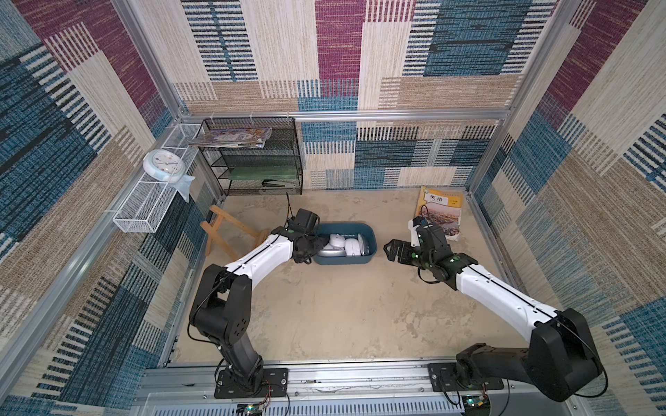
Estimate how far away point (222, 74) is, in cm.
84.6
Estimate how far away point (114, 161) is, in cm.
67.9
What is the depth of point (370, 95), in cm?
92.0
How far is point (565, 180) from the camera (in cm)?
75.6
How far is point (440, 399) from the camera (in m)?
0.724
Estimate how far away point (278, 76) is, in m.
0.857
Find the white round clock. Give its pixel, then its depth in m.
(164, 164), 0.762 m
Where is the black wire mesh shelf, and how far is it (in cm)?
(274, 168), 113.8 cm
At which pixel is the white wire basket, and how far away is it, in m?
(168, 164), 0.767 m
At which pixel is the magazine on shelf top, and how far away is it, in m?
(231, 135), 0.918 m
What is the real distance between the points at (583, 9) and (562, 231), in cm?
59.6
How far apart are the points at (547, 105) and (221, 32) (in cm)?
100.2
